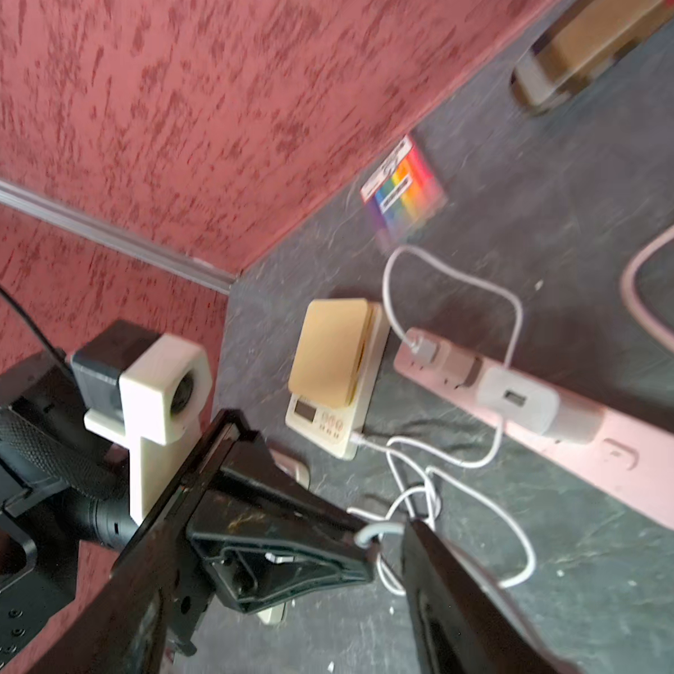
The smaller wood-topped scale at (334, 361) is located 37.8 cm from the end effector's fingertips.
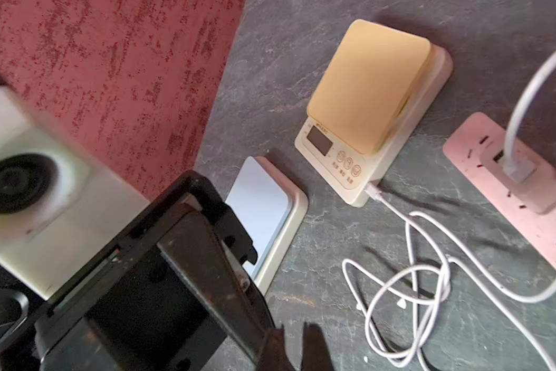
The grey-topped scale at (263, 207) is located 37.4 cm from the end effector's fingertips.
